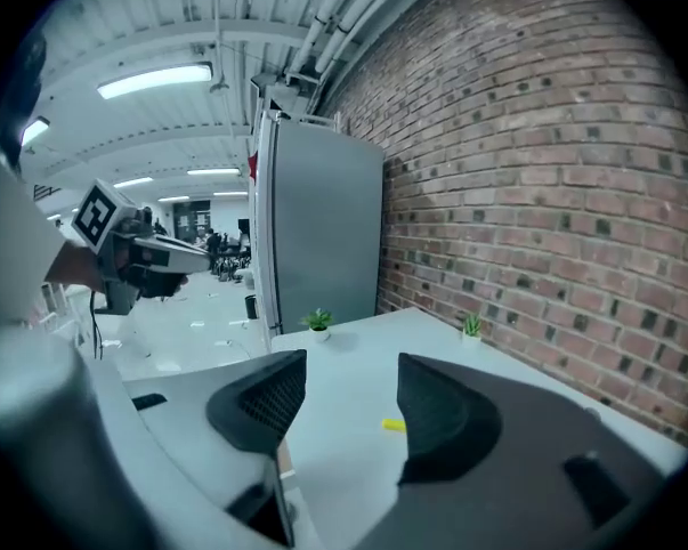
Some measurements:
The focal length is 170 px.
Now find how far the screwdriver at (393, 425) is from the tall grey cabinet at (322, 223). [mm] 656 millimeters.
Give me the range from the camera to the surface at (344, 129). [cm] 107.9 centimeters.
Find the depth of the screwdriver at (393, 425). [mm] 240 millimeters.
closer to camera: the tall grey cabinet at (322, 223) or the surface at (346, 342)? The surface at (346, 342).
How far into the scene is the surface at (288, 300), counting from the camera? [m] 0.673 meters.
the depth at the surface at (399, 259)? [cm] 79.8 centimeters.
